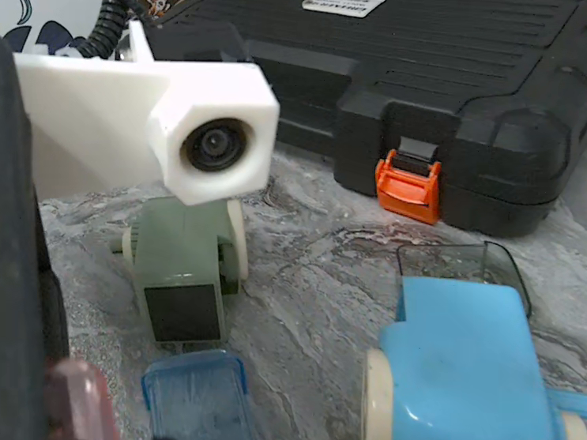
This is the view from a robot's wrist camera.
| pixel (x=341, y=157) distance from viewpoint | 42.2cm. |
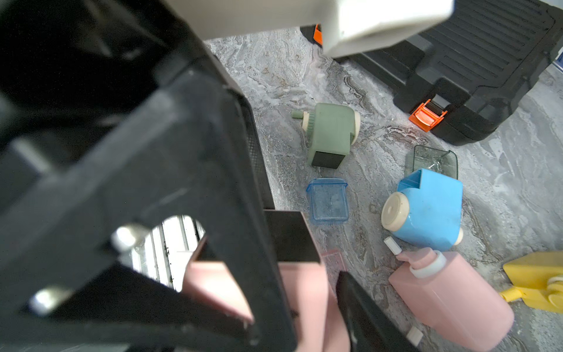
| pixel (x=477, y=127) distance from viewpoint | 27.5cm. |
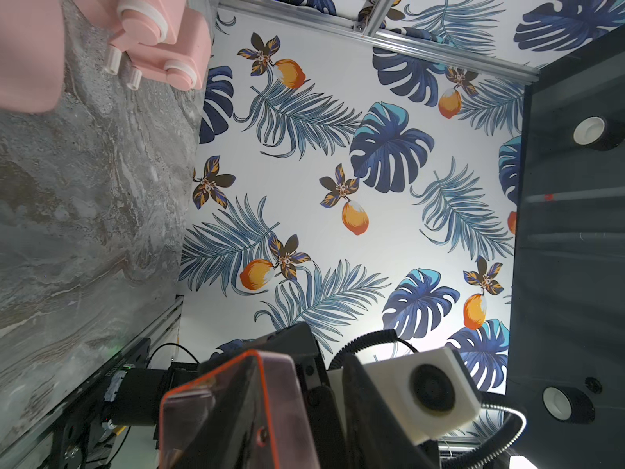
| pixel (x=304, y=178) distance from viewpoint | 69.8cm. |
